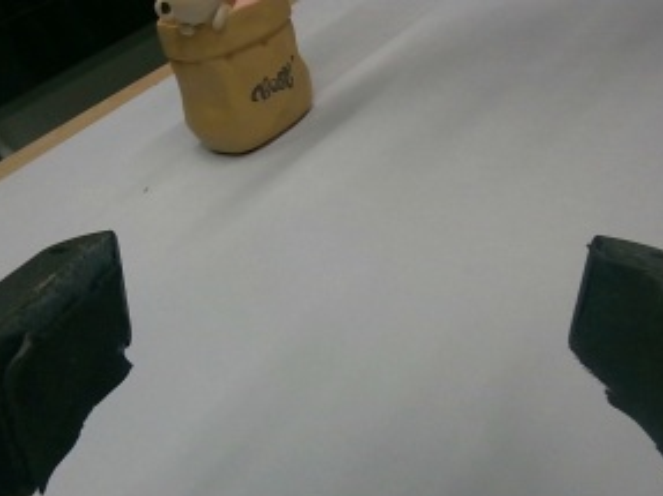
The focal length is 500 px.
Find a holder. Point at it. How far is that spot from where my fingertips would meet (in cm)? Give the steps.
Where the fingertips would meet: pixel (359, 305), depth ~ 11.2 cm
Holder: pixel (243, 86), depth ~ 28.3 cm
Ahead = object depth - fingertip depth = 28.3 - 11.2 = 17.1 cm
Right of the fingertips ~ -4.9 cm
Down from the fingertips ~ -11.4 cm
Straight-line distance = sqrt(ahead**2 + right**2 + down**2) = sqrt(17.1**2 + (-4.9)**2 + (-11.4)**2) = 21.1 cm
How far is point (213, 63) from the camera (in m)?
0.273
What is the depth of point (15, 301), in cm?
7.3
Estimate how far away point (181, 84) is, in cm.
29.6
